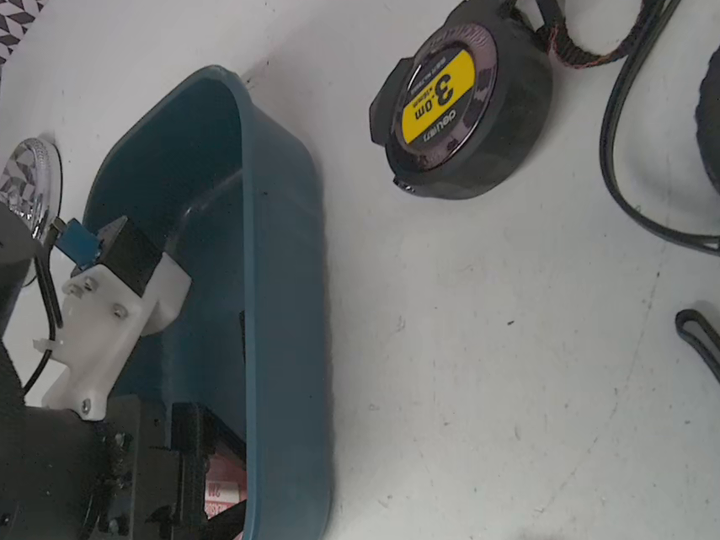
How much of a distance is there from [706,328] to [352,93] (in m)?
0.183

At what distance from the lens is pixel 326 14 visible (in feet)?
1.097

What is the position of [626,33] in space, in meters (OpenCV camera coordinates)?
(0.086, -0.073, 0.241)

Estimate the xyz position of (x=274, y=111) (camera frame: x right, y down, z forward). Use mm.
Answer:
(-52, -83, 341)

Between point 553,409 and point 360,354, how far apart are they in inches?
3.32

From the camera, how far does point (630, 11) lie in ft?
0.795

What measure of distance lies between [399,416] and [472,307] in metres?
0.051

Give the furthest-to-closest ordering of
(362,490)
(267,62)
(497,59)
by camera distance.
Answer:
(267,62) → (362,490) → (497,59)

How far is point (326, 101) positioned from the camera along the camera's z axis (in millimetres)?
319

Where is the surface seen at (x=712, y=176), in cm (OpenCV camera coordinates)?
(9.0, -2.0, 18.7)

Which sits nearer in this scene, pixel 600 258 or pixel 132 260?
pixel 600 258

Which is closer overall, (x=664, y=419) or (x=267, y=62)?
(x=664, y=419)

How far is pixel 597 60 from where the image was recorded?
24.1cm

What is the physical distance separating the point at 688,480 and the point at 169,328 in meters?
0.272

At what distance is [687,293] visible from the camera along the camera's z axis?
0.674ft

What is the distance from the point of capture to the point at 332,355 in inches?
10.88

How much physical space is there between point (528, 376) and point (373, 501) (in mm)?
80

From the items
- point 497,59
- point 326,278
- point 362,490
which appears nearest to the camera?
point 497,59

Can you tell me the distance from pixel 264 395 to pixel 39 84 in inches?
21.63

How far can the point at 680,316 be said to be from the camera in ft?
0.664

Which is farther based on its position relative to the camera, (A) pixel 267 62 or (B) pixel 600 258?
(A) pixel 267 62

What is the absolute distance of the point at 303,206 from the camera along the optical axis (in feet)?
0.932

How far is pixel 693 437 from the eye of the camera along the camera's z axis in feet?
0.634
